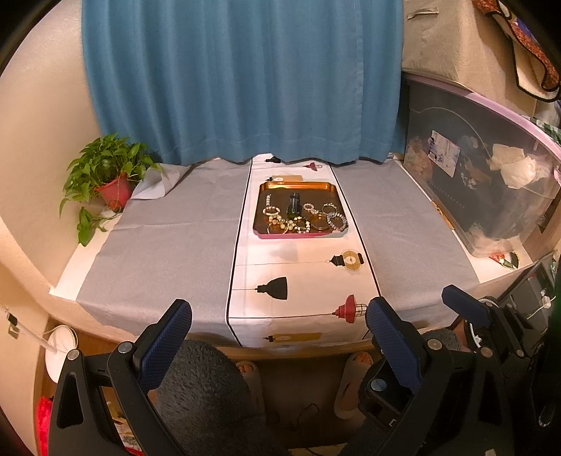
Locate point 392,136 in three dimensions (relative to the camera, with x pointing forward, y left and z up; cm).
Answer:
(70.3, -45.4, 40.5)

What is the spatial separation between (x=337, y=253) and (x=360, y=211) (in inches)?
7.56

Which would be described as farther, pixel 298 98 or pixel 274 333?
pixel 298 98

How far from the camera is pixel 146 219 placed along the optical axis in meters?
0.64

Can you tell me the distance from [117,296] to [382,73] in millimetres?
1106

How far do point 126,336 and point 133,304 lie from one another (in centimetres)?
17.3

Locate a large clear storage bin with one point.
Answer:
(491, 182)

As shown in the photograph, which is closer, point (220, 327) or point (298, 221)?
point (220, 327)

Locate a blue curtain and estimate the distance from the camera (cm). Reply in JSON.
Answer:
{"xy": [242, 81], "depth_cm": 61.9}

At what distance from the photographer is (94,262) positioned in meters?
0.51

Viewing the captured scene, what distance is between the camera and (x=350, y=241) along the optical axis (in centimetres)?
53.2

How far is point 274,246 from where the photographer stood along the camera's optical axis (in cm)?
53.2

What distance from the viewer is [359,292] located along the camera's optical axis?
0.43 m

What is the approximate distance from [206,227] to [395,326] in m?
0.57

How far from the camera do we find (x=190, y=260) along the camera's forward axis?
1.680 feet

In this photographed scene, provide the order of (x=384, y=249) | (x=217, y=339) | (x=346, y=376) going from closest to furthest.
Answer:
(x=217, y=339) < (x=384, y=249) < (x=346, y=376)

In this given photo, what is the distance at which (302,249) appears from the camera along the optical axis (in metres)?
0.52

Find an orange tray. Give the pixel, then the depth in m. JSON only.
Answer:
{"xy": [329, 187], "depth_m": 0.703}

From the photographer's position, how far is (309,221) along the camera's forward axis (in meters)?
0.59

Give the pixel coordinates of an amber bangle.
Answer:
[320,221]

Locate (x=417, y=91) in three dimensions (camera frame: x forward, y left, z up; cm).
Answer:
(54.9, -52.5, 55.9)

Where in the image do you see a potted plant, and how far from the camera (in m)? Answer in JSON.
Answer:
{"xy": [112, 175], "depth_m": 0.602}
